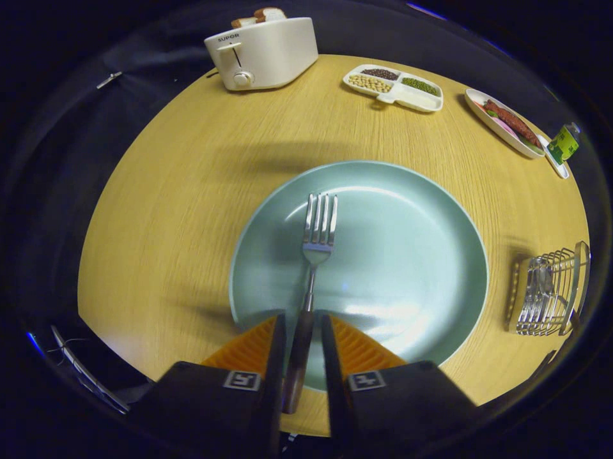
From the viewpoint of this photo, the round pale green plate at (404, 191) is 16.9 centimeters away.
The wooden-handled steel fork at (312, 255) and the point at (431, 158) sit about 18.2 centimeters from each other.
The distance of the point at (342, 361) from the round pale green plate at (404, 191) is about 15.8 centimeters.
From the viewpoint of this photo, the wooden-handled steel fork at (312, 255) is 16.2 centimeters away.
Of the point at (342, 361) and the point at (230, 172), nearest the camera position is the point at (342, 361).
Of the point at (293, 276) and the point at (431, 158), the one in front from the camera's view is the point at (293, 276).
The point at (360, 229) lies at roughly 16.9 centimeters from the camera.
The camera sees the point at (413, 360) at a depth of 11.7 centimeters.
